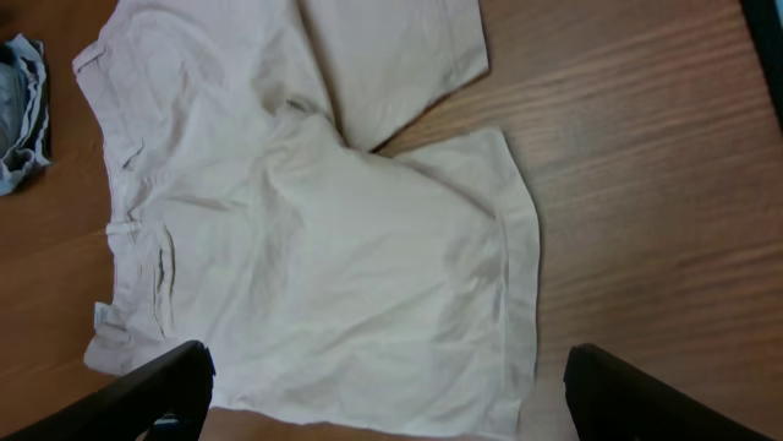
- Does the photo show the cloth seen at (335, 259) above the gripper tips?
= yes
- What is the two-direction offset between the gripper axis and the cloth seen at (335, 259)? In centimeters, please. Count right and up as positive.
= -5.3, -12.6
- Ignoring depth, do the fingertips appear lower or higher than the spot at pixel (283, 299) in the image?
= lower
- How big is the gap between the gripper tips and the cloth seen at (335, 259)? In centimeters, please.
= 29.8
